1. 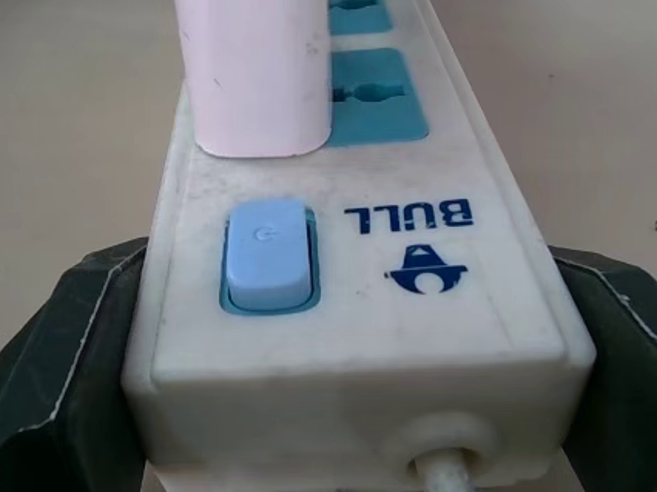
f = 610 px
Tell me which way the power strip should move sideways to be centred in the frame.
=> left
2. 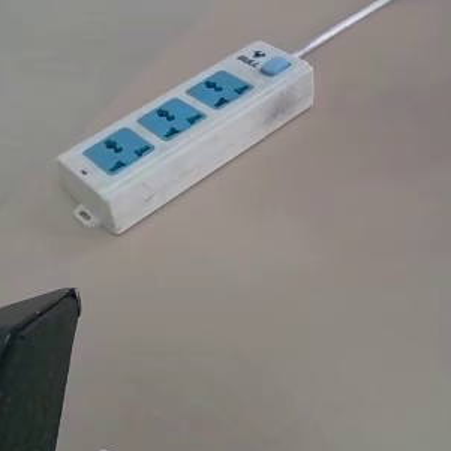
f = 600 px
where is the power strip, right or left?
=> left
